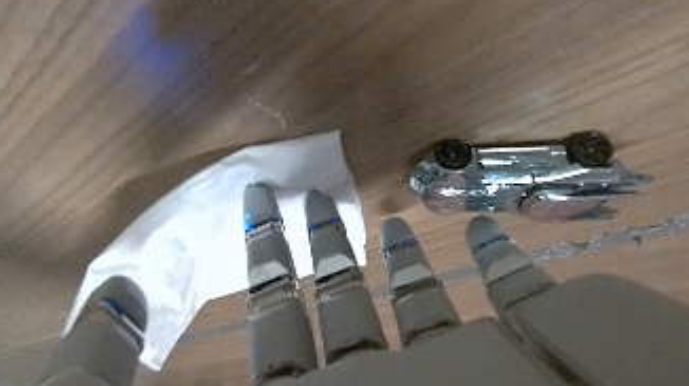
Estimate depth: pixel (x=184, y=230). About 17.9 cm.
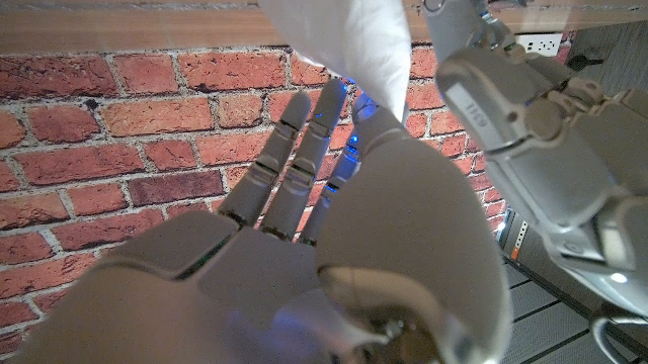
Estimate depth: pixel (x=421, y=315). About 4.2 cm.
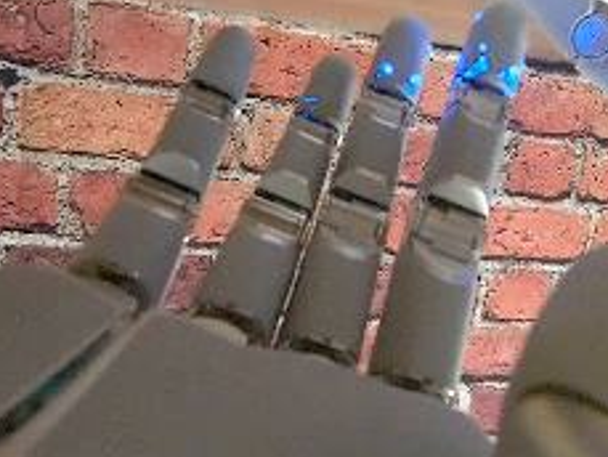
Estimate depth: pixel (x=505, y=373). About 67.9 cm.
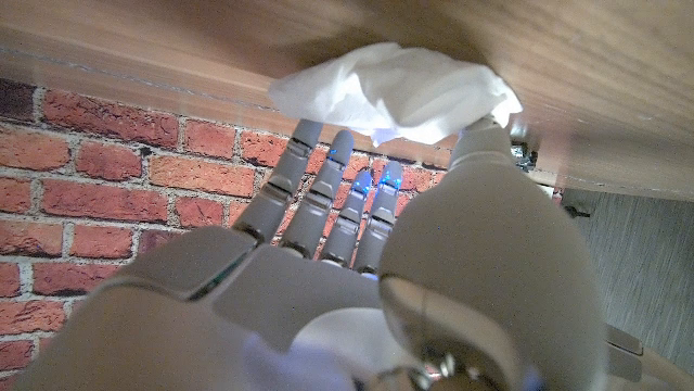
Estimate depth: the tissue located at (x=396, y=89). About 9.2 cm.
